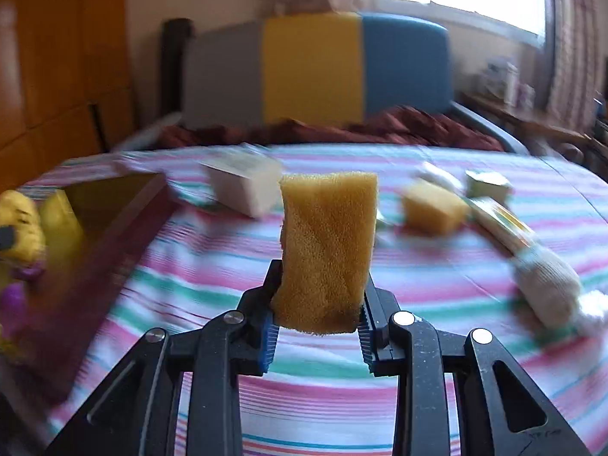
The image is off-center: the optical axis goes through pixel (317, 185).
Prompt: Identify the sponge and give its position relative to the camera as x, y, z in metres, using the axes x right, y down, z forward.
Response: (0.004, 0.018, 0.091)

